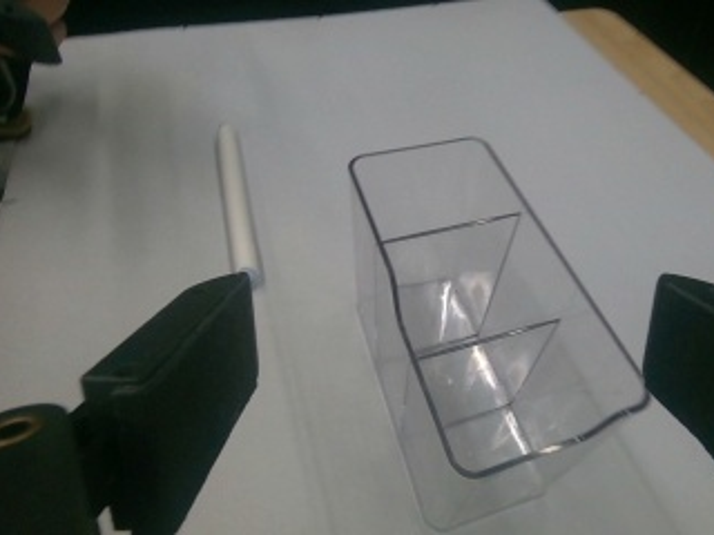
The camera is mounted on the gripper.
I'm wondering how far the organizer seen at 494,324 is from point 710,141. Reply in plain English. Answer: It comes to 32.6 cm.
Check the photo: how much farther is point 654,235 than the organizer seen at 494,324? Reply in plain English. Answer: by 8.2 cm
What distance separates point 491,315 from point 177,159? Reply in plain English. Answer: Straight line: 25.1 cm.
